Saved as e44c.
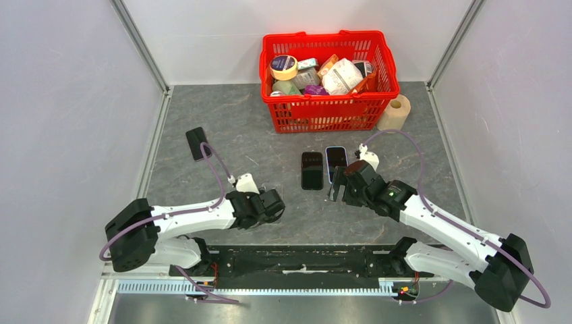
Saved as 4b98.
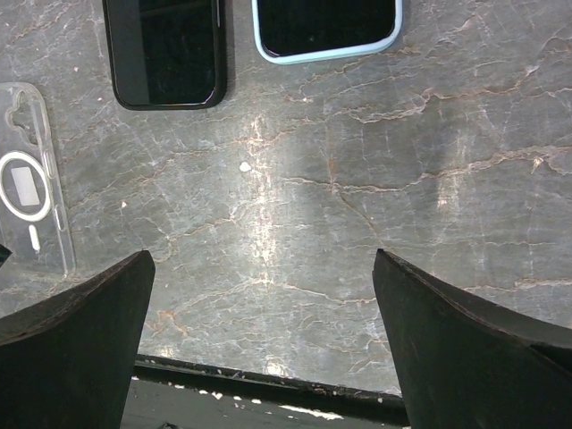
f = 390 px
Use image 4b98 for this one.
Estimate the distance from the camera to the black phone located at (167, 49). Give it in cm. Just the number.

22.3

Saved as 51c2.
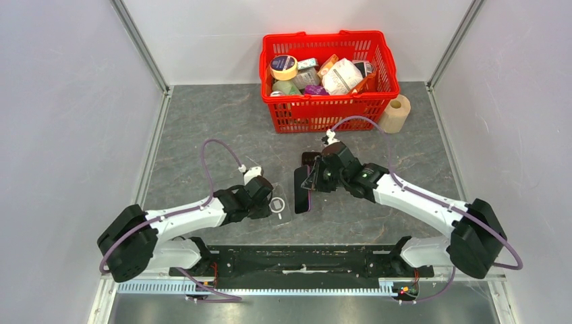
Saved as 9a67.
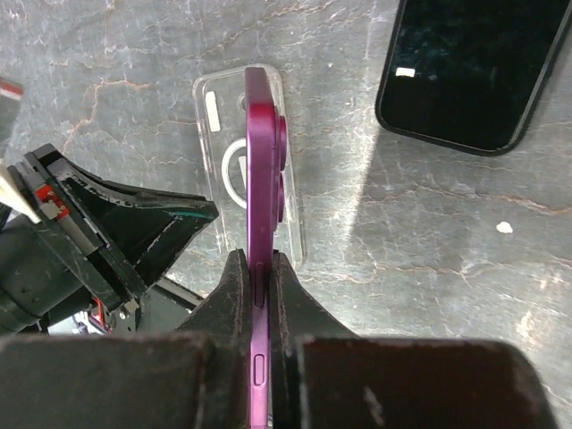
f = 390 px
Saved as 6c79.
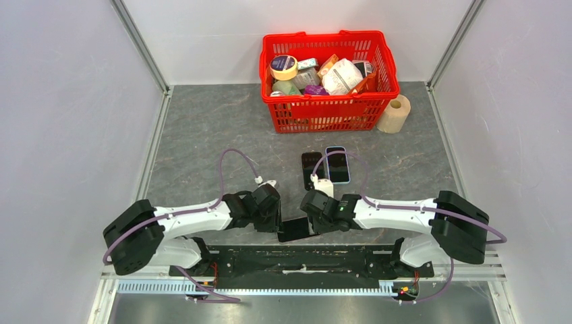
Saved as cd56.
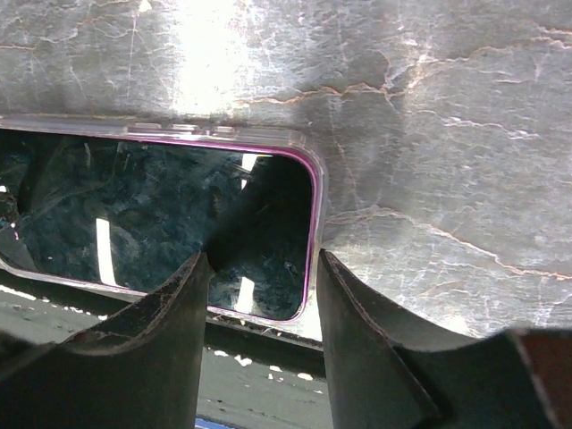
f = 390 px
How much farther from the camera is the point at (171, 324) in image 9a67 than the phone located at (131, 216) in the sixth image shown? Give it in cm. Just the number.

25.0

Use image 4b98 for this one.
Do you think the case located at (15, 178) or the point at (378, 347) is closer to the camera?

point at (378, 347)

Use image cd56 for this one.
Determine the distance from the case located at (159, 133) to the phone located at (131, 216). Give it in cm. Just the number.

3.6

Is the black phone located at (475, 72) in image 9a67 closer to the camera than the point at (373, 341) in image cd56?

No.

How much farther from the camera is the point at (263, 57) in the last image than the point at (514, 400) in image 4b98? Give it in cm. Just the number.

6.0

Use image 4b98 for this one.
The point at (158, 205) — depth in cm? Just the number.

26.4

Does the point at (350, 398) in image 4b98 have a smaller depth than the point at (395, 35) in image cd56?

No.

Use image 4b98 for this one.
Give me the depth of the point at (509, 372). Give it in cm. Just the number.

6.9

